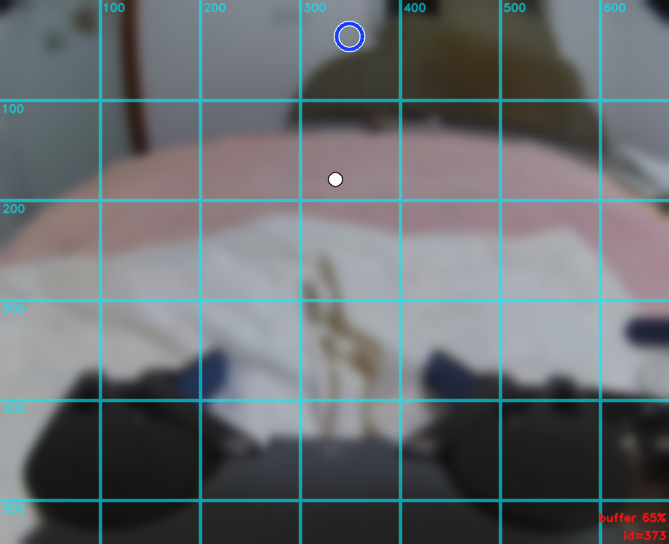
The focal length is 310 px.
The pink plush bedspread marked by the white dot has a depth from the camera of 0.380 meters.
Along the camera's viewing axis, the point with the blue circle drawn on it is 1.054 meters out.
